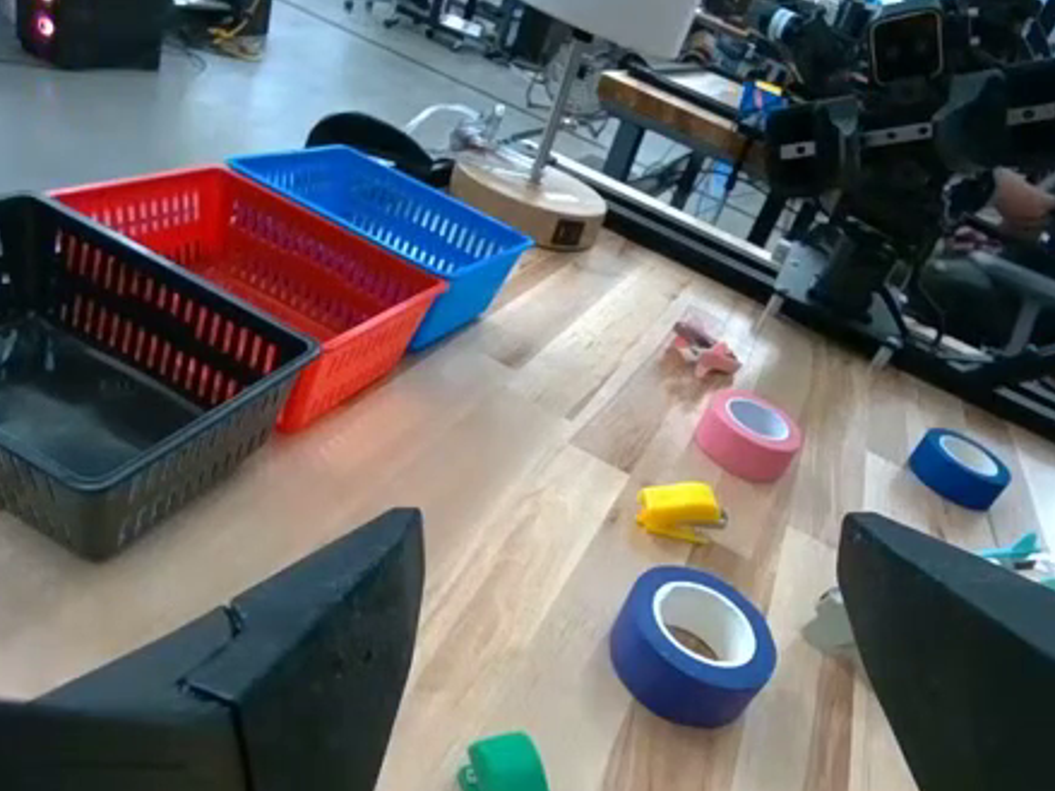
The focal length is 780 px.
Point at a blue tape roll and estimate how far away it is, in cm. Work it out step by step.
Pixel: (690, 686)
Edge pixels: (627, 596), (752, 698)
Apparent size = √((752 − 627)² + (698 − 596)²) = 161 px
Physical size ≈ 5.9 cm
Distance = focal length × physical size / apparent size = 780 × 5.9 / 161 = 28.6 cm
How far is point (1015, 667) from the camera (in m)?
0.071
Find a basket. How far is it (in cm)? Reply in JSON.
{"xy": [34, 354], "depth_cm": 33.9}
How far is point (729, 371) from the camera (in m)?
0.582
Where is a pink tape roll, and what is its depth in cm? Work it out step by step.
Pixel: (748, 431)
Edge pixels: (708, 411), (791, 463)
Apparent size = √((791 − 708)² + (463 − 411)²) = 98 px
Physical size ≈ 5.8 cm
Distance = focal length × physical size / apparent size = 780 × 5.8 / 98 = 46.2 cm
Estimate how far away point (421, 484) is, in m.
0.359
